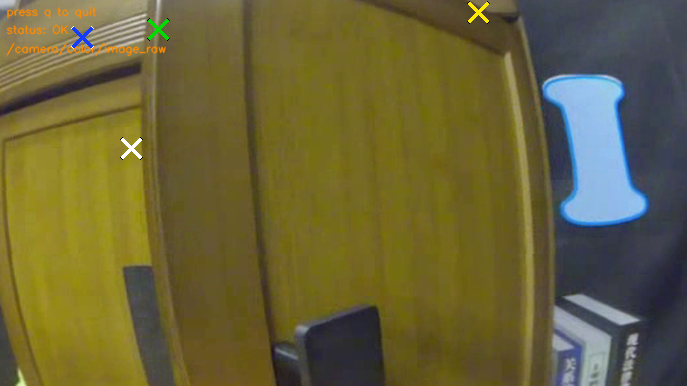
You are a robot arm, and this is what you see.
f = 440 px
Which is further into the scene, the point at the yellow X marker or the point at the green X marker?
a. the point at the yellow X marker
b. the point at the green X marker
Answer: a
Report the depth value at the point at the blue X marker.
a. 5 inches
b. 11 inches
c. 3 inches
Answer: b
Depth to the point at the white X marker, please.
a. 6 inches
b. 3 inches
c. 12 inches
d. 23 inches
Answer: c
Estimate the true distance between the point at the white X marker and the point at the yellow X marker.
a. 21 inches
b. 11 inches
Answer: b
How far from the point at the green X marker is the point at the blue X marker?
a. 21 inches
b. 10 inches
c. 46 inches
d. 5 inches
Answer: b
